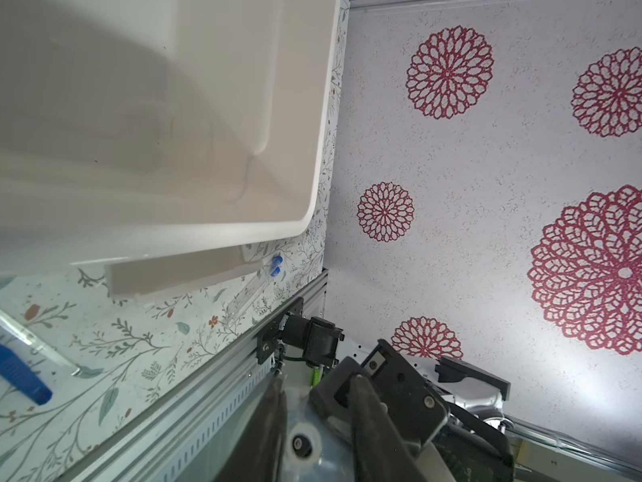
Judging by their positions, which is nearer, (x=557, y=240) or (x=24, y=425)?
(x=24, y=425)

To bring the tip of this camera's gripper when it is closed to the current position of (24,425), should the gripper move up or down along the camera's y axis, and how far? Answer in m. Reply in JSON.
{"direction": "down", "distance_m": 0.089}

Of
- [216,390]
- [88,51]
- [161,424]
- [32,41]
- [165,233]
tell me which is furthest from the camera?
[216,390]

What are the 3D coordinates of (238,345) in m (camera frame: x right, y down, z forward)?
(-0.147, 0.175, 0.485)

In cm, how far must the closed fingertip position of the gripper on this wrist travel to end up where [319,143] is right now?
19.6

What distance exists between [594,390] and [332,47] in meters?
1.000

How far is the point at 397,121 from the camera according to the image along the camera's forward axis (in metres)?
0.775

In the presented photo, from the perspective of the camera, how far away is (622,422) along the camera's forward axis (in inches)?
27.48

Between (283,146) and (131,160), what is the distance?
0.149 meters

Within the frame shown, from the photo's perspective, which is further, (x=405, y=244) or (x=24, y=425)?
(x=405, y=244)

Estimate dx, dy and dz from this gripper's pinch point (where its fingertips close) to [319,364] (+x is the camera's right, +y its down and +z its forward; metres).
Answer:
(-0.003, 0.192, 0.473)

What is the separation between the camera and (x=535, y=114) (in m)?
0.657

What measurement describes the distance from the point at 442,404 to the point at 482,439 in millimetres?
86

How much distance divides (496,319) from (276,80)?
0.824 metres

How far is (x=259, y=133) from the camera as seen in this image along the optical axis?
252 mm

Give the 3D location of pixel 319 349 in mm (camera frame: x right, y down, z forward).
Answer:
(-5, 211, 563)

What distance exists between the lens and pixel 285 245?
592 mm

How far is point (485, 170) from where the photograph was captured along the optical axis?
715 millimetres

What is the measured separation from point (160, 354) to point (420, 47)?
2.842ft

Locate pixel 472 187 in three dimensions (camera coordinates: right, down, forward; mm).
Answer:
(412, -137, 733)

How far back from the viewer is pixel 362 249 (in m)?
0.874

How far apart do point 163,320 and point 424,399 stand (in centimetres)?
29.7

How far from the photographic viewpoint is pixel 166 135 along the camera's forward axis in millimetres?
289

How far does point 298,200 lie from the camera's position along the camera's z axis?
245mm

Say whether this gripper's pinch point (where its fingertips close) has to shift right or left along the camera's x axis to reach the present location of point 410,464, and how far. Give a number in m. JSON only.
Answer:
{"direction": "right", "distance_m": 0.019}

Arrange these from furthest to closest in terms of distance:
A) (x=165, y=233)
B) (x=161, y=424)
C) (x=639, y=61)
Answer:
(x=639, y=61) > (x=161, y=424) > (x=165, y=233)

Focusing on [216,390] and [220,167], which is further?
[216,390]
